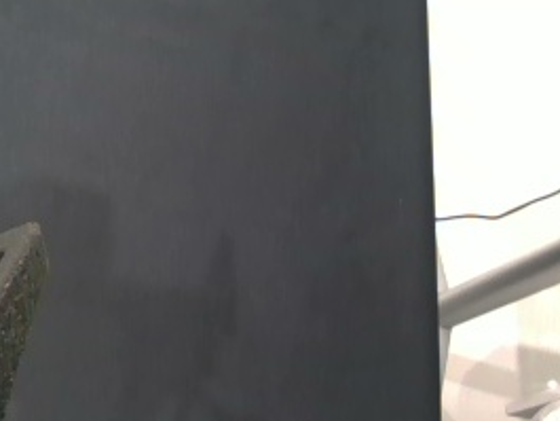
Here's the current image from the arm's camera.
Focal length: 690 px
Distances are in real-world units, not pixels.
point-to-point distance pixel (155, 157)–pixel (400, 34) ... 22.3 centimeters
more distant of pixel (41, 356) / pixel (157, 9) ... pixel (157, 9)
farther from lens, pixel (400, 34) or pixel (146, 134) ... pixel (400, 34)
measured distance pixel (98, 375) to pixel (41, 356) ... 3.0 centimeters
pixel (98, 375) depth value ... 33.8 centimeters
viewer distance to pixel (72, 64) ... 40.2 centimeters
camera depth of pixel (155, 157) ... 40.0 centimeters
